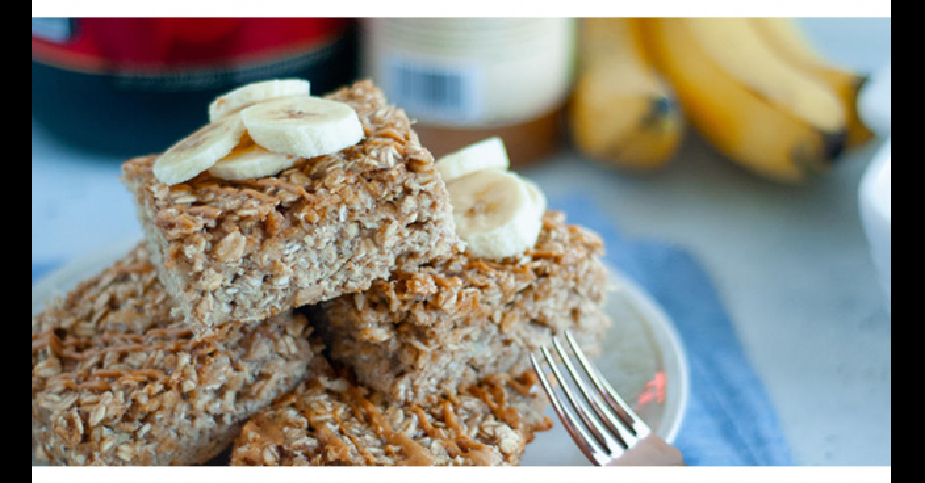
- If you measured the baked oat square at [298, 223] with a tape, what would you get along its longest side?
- 7.7 cm
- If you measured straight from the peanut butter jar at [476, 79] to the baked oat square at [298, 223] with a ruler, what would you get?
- 16.6 cm
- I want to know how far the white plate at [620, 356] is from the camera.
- 38.8 cm
